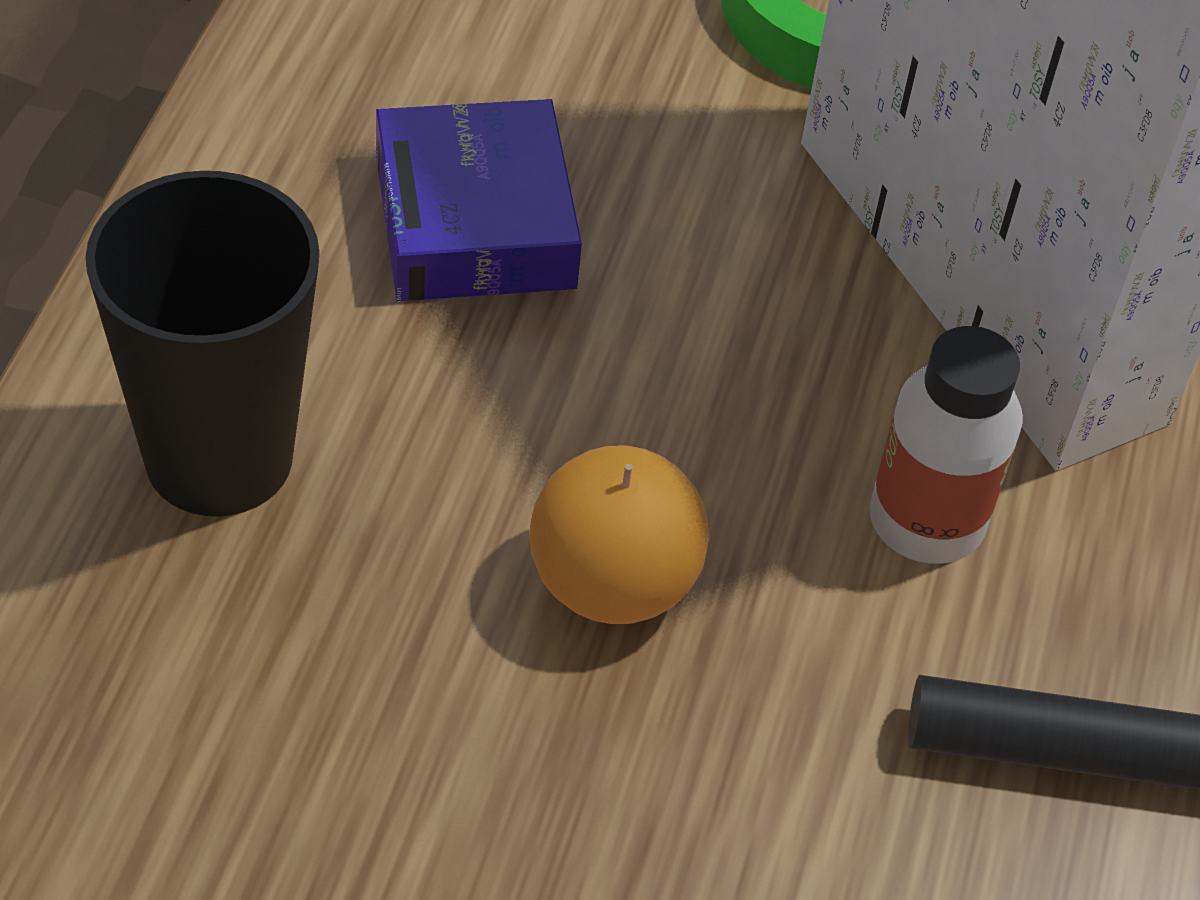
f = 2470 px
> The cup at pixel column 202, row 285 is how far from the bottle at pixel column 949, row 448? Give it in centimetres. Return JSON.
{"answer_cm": 26.3}
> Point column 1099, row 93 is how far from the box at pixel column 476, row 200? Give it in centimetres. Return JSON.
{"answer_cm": 24.8}
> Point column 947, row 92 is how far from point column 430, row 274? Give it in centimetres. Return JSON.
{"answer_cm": 20.3}
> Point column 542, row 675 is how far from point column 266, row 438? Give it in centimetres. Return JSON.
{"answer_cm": 12.4}
